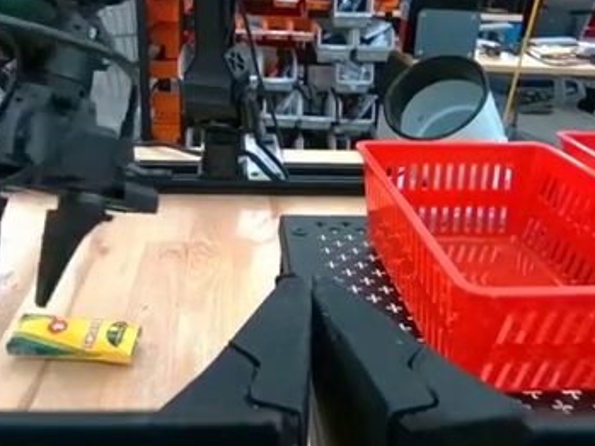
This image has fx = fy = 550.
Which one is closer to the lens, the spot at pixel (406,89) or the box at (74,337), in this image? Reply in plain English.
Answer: The box at (74,337) is in front.
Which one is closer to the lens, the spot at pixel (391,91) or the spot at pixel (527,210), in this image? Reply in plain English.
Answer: The spot at pixel (527,210) is in front.
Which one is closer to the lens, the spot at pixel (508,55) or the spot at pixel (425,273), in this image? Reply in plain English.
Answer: The spot at pixel (425,273) is in front.
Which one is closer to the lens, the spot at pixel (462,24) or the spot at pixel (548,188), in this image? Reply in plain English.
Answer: The spot at pixel (548,188) is in front.
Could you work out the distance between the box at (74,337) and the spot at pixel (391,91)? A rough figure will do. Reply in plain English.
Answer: roughly 41 centimeters
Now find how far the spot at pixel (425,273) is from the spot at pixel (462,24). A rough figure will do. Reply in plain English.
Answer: Looks like 210 centimeters.
